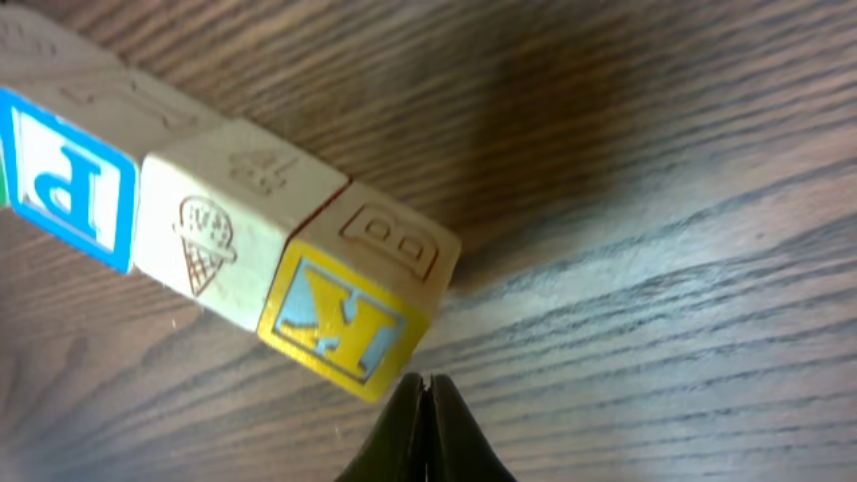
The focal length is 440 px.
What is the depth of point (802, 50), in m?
0.07
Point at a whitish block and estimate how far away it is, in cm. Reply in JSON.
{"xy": [236, 186], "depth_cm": 8.5}
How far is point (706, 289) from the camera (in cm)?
9.5
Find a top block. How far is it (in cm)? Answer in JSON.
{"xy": [85, 122], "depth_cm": 8.4}
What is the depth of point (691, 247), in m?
0.09
